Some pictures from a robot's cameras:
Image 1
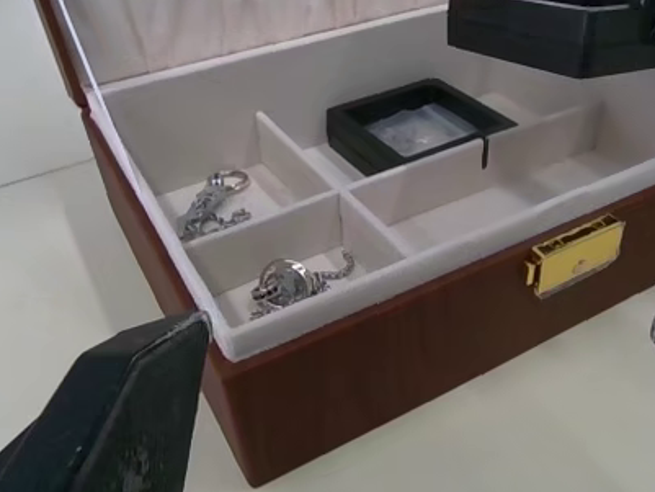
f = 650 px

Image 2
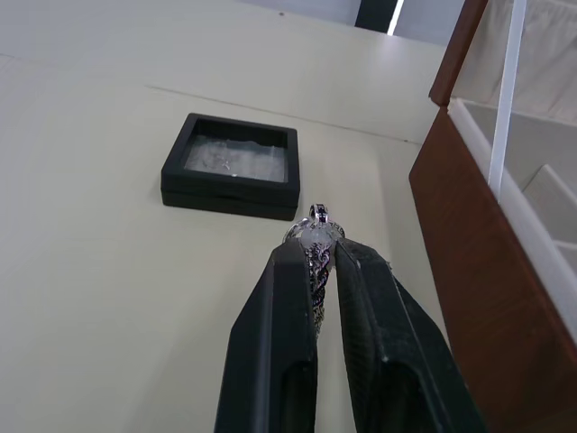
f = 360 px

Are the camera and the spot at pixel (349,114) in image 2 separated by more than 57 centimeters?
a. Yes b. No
b.
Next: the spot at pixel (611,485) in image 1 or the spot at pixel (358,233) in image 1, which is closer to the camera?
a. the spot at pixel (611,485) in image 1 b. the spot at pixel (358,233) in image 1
a.
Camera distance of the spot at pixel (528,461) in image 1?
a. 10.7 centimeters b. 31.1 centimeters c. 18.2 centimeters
c.
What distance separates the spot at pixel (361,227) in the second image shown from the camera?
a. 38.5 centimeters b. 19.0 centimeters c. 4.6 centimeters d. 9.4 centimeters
b.
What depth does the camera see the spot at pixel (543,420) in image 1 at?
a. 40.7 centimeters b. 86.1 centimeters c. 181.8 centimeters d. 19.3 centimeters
d.
